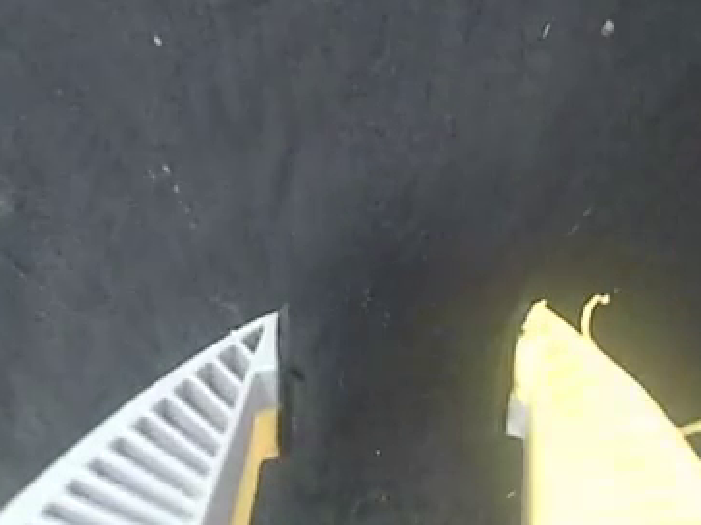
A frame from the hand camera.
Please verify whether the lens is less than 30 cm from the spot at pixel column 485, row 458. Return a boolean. true
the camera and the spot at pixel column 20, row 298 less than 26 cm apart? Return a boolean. true
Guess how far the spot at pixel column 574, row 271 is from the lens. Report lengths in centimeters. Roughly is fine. about 15 cm
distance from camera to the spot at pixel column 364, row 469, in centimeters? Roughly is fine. about 15 cm
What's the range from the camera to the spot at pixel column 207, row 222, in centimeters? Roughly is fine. about 15 cm
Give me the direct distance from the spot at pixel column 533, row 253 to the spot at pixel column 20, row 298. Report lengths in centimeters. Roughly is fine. about 9 cm
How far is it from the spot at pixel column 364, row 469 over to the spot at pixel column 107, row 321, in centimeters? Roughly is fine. about 5 cm
